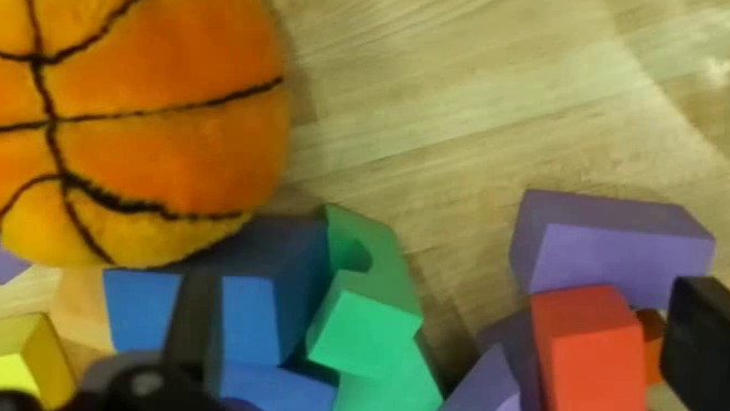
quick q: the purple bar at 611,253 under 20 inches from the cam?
Yes.
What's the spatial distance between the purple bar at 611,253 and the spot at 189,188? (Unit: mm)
Around 193 millimetres, point to point.
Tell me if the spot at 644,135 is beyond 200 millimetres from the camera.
Yes.
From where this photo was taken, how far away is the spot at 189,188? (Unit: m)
Estimated at 0.274 metres.
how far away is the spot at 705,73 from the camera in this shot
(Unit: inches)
It's roughly 14.8 inches from the lens.
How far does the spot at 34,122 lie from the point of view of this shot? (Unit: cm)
25.6 centimetres.
